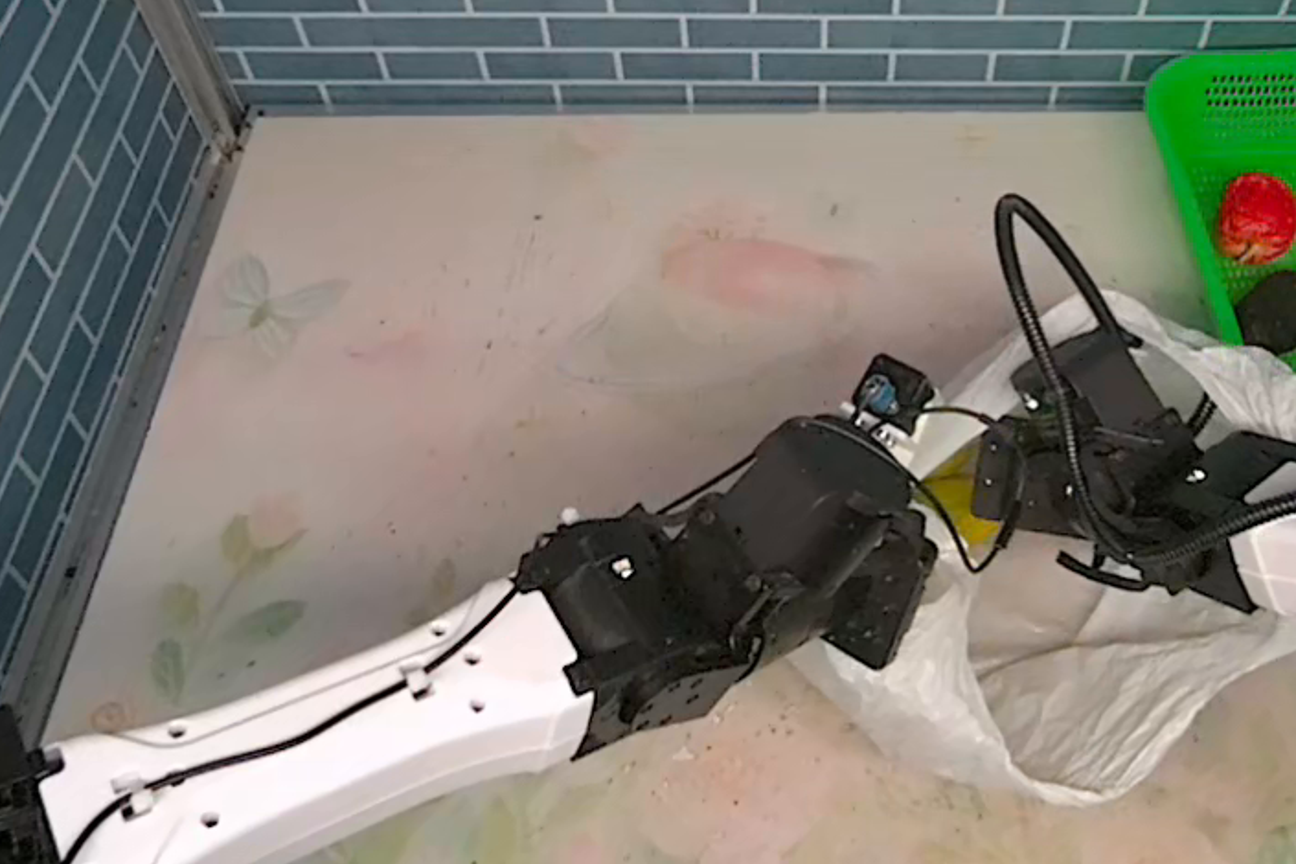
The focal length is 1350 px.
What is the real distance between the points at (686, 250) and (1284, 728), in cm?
57.8
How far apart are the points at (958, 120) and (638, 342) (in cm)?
36.8
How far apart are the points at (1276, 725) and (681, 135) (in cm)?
69.1
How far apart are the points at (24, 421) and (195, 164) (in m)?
0.351
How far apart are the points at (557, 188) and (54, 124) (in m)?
0.388
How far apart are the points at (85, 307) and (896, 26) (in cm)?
70.3
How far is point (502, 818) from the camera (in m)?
0.844
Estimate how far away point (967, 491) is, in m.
0.863
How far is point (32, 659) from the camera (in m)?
0.961
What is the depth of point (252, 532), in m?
0.975
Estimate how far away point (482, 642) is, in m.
0.510
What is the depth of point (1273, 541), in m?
0.618
